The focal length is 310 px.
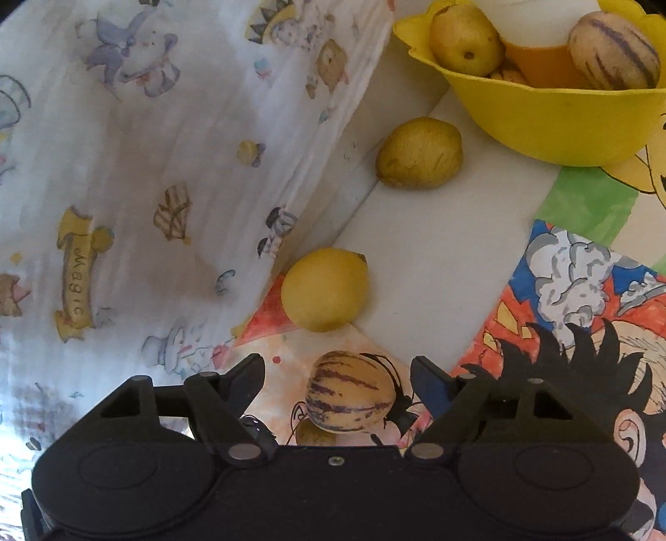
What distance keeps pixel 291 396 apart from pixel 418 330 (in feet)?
0.352

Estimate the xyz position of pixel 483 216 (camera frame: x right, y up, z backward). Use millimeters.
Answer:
(99, 47, -191)

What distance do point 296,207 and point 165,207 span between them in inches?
3.15

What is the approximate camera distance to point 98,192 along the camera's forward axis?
0.345 feet

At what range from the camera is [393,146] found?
20.1 cm

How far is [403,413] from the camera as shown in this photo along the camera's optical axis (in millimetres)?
176

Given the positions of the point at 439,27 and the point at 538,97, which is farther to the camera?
the point at 439,27

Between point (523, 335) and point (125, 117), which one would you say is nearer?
point (125, 117)

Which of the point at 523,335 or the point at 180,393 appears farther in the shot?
the point at 523,335

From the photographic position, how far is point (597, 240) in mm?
136

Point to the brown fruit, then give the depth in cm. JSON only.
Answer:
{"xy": [314, 435], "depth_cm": 19.9}

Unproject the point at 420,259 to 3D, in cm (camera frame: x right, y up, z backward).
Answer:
(5.7, 1.8, -20.9)

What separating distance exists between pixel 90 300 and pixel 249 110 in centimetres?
12.9

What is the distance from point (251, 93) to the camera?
0.138 metres

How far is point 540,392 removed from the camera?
2.84 inches

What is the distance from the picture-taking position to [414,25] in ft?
0.526

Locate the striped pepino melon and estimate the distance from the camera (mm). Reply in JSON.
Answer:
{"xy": [350, 391], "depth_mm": 153}

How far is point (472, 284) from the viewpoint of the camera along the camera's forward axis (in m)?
0.182
